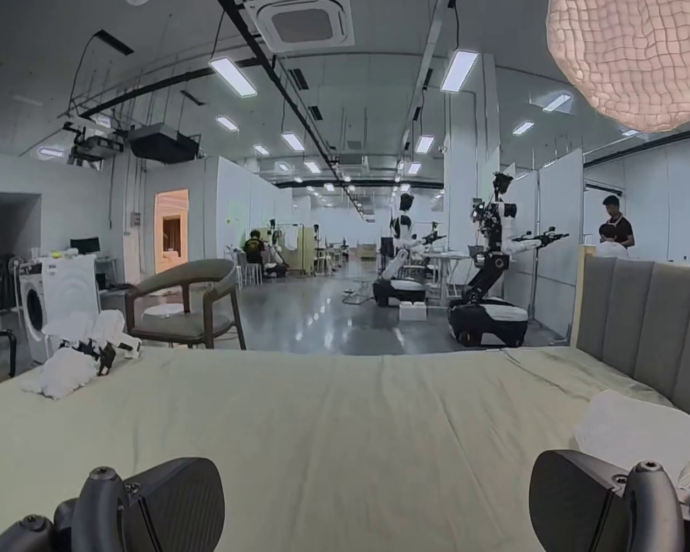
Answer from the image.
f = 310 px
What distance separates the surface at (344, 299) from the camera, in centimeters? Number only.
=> 489
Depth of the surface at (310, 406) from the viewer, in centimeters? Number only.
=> 65
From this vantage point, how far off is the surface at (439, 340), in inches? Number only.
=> 107
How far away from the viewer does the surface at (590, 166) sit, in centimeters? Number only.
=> 670
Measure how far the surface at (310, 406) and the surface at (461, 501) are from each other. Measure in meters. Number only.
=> 0.39
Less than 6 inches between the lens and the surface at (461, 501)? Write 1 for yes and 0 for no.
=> 0
